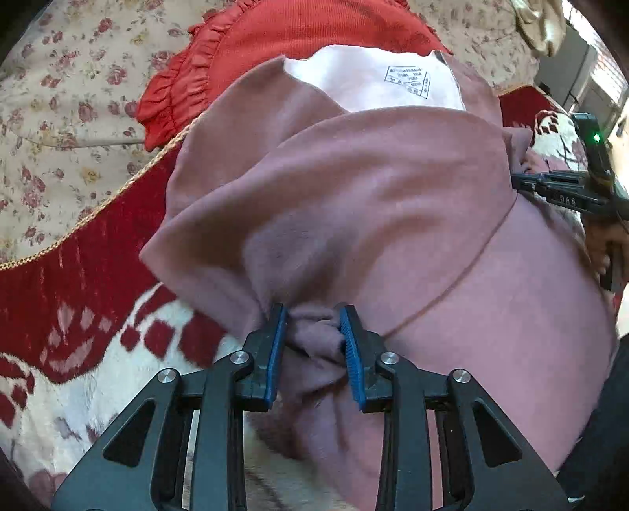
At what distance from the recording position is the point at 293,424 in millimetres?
94

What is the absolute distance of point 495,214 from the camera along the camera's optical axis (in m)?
0.135

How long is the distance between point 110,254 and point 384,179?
200 millimetres

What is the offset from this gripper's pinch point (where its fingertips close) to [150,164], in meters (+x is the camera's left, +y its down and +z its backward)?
(0.126, -0.107, -0.018)

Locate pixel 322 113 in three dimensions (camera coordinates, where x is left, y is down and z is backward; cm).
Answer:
(-0.6, -8.3, -12.4)

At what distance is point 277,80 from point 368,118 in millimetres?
60

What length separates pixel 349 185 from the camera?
0.399ft

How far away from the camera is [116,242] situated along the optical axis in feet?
0.468

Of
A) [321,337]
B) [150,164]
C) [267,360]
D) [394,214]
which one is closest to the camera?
[267,360]

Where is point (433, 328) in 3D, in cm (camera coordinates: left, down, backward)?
(-6.6, 3.9, -11.5)

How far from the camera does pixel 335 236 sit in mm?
118

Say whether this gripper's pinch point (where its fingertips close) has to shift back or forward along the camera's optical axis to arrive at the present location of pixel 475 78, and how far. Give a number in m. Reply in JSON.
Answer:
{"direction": "forward", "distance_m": 0.042}

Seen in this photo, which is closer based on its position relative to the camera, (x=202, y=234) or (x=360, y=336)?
(x=360, y=336)

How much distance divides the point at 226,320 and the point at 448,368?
0.122 meters

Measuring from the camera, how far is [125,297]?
5.23 inches

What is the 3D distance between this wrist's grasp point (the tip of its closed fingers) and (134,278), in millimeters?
127

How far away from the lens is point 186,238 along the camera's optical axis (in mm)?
116

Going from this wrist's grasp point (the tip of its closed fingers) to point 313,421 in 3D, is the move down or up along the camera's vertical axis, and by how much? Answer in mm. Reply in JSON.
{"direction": "down", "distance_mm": 43}

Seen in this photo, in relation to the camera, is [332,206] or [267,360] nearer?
[267,360]

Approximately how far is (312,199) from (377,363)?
83mm

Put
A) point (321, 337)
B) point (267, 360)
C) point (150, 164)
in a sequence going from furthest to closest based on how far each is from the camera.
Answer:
point (150, 164) > point (321, 337) > point (267, 360)

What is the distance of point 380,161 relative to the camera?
123 millimetres

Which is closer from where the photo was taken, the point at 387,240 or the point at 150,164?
the point at 387,240

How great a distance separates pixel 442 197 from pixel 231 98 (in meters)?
0.138

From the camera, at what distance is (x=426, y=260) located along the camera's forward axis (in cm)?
12.1

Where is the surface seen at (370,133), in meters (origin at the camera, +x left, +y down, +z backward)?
(-0.034, -0.071, -0.124)

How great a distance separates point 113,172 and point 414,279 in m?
0.310
